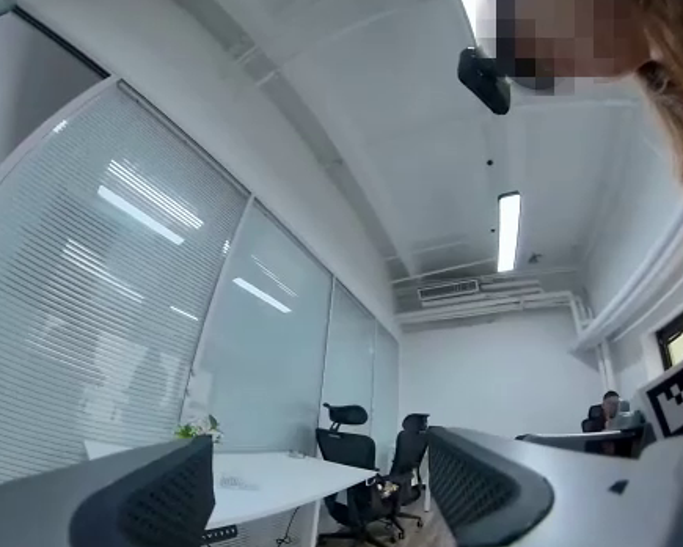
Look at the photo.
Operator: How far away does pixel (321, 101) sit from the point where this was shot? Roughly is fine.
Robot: 192 centimetres
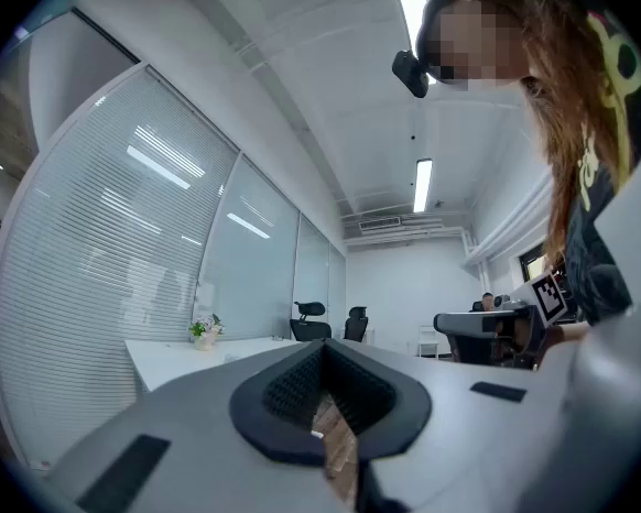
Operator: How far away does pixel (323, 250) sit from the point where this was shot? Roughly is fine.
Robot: 285 centimetres
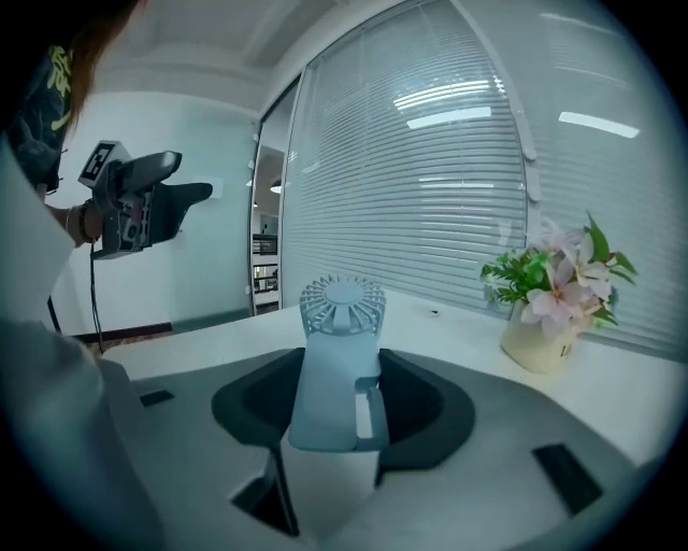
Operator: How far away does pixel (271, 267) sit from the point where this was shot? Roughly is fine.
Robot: 229 centimetres
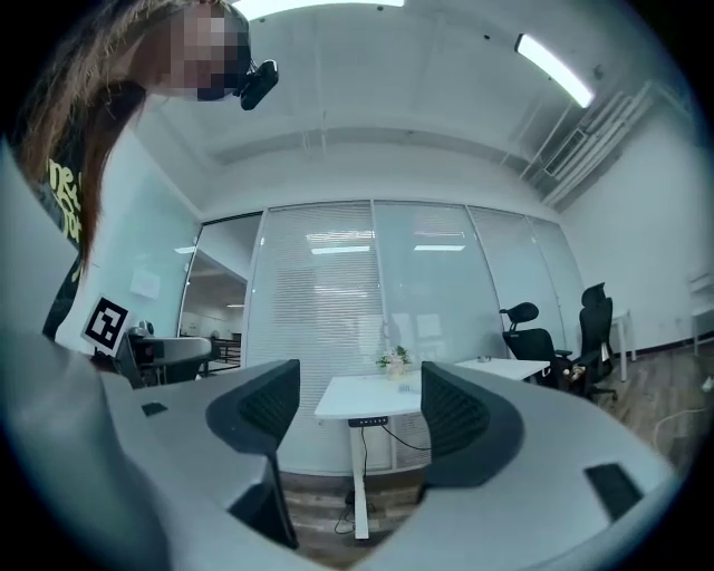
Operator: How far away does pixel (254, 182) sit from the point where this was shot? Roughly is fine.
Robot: 169 centimetres
